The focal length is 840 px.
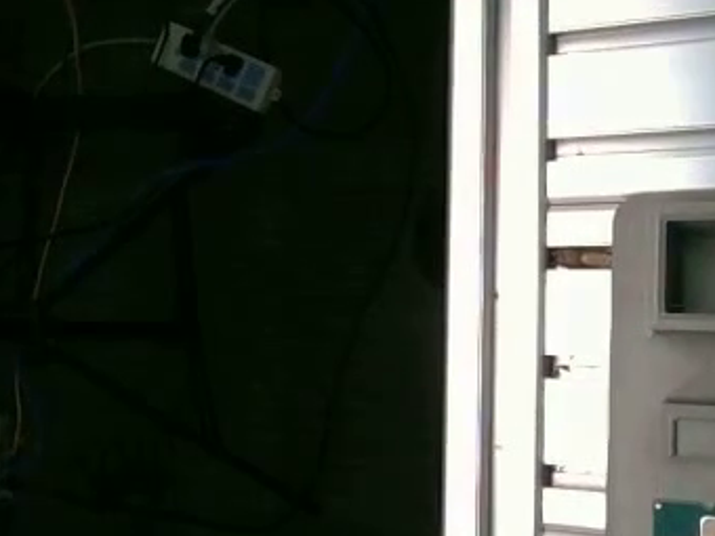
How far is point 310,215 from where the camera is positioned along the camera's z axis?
119.4cm

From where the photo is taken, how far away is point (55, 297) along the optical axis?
1.38 m

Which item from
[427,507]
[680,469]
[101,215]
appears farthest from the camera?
[101,215]

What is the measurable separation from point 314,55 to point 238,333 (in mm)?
416

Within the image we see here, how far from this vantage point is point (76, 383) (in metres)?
1.35

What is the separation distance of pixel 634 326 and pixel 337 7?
40.09 inches

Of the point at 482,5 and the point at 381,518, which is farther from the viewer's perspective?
the point at 381,518

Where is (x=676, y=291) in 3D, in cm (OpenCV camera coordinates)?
(10.2, 0.8, 26.5)

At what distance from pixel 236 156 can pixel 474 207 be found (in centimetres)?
99.6

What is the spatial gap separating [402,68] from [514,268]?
2.994ft

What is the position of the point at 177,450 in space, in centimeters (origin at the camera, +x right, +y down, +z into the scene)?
(-27.2, 27.8, 125.4)

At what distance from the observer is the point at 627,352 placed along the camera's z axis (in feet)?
0.89

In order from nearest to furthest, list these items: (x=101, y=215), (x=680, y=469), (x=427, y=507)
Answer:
1. (x=680, y=469)
2. (x=427, y=507)
3. (x=101, y=215)

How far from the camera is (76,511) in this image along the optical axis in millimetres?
1325

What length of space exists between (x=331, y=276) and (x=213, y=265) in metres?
0.20

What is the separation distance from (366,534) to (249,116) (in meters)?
0.62

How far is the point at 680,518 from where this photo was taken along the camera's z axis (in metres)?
0.17

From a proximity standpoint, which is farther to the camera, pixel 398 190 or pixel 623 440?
pixel 398 190

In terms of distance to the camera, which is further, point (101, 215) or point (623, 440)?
point (101, 215)

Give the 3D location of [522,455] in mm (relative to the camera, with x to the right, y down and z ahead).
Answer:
(56, 64, 281)

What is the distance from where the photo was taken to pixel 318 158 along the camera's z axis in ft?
3.92

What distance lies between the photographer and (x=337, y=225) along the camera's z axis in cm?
117.5

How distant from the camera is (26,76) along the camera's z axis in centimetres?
144.2
